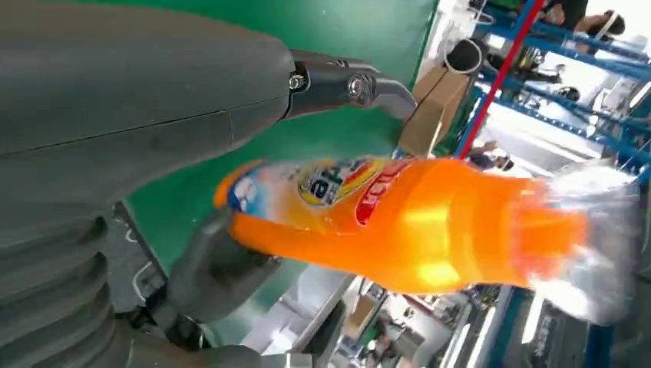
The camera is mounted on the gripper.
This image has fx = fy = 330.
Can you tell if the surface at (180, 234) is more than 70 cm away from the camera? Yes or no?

no

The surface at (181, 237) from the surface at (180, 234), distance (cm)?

0.5

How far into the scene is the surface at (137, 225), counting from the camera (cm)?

35.3

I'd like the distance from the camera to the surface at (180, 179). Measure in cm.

37.5

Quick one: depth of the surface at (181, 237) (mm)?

424

